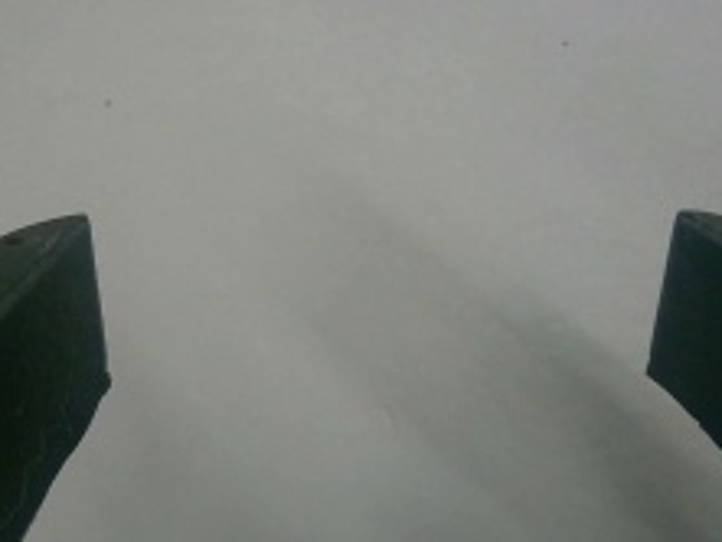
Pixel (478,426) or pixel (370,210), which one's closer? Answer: pixel (478,426)
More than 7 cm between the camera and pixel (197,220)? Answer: Yes.
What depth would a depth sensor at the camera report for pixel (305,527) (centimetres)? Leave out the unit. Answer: 13
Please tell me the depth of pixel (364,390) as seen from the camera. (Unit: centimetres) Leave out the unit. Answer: 14
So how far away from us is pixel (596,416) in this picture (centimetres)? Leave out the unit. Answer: 12
